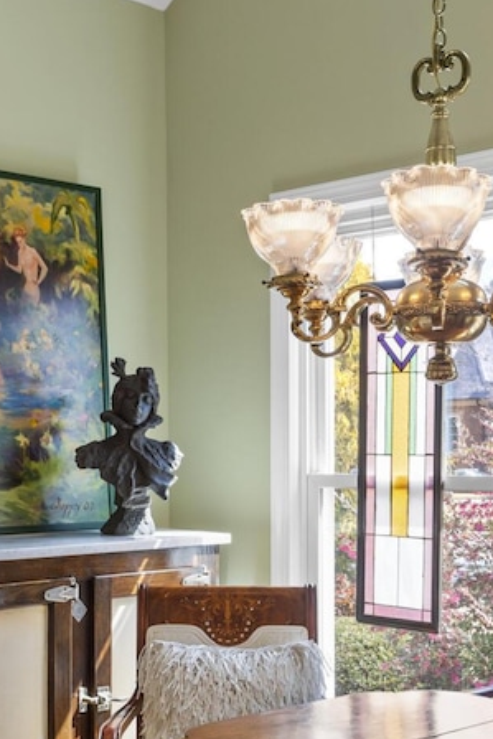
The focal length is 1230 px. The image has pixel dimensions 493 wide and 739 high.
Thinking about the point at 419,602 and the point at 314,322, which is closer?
the point at 314,322

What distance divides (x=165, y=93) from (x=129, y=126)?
10.0 inches

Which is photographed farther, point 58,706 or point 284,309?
point 284,309

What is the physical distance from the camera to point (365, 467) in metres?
4.20

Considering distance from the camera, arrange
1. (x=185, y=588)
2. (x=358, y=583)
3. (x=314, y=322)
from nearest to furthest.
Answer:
(x=314, y=322) < (x=185, y=588) < (x=358, y=583)

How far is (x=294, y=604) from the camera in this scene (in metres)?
3.54

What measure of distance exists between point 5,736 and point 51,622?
0.37 meters

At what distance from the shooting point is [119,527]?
4.14 meters

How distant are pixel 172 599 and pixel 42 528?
88cm

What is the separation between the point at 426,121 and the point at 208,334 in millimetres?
1175

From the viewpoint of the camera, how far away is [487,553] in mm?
3933

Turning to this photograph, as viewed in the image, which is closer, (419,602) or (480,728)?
(480,728)

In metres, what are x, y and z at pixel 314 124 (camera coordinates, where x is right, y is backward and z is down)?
(0.23, -4.43, -0.86)

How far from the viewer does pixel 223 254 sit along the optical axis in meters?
4.71

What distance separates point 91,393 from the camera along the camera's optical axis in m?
4.49

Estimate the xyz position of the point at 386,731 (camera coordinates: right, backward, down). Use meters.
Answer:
(0.31, -2.71, 0.80)

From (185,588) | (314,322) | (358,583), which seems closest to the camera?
(314,322)

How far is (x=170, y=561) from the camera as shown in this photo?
4105mm

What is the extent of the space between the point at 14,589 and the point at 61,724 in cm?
47

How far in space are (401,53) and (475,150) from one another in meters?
0.47

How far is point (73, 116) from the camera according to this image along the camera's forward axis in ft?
15.2

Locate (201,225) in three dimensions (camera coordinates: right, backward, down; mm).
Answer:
(-176, -4795, -557)

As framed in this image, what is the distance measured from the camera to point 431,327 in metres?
2.31
